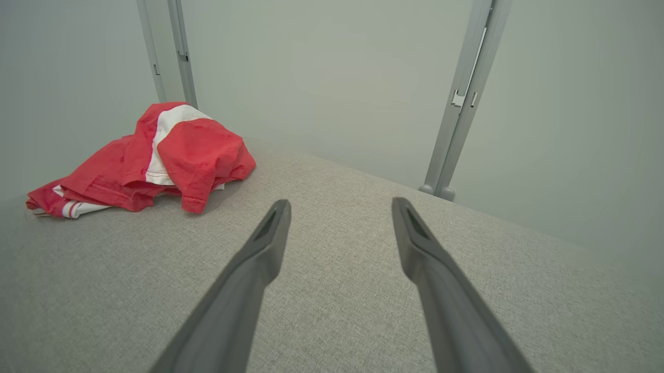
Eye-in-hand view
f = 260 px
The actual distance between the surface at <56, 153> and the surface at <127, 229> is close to 73.5 centimeters.
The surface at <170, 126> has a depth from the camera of 33.7 centimeters.
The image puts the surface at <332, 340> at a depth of 19.7 centimeters.
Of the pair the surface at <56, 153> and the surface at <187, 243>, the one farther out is the surface at <56, 153>.
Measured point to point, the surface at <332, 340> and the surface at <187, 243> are 18.7 centimeters apart.
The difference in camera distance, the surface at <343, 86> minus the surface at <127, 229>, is 41.6 centimeters.
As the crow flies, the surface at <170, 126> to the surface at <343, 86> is 48.7 centimeters.
